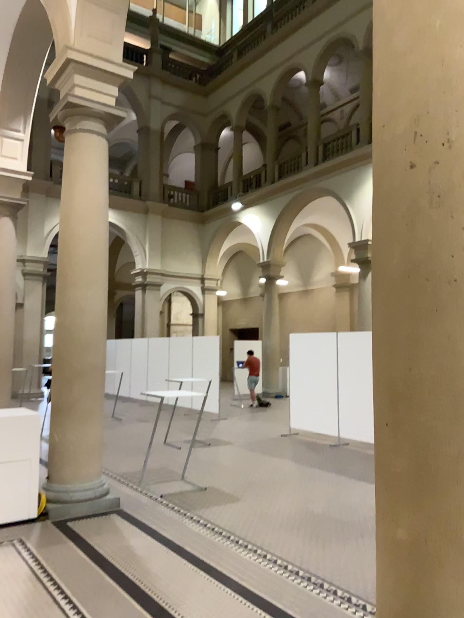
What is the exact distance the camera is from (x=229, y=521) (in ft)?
15.3

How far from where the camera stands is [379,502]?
6.34ft

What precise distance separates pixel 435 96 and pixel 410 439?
1.24m

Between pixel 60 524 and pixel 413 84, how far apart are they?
4.39m

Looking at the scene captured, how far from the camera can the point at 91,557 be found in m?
3.86

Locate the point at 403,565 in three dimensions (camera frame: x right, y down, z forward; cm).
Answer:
(61, 93, 183)

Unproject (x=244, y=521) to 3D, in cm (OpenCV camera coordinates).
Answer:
(12, 197, 465)

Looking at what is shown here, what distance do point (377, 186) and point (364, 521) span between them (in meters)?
3.63

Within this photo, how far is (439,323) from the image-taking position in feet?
5.79

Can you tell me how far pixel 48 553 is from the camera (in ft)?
12.9

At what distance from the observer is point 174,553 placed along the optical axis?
13.1 ft

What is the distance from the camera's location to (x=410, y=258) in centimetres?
189

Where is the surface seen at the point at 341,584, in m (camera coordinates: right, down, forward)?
(0.74, 1.91, 3.51)

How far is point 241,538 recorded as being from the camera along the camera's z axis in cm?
427

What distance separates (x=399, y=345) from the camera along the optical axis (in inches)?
75.4
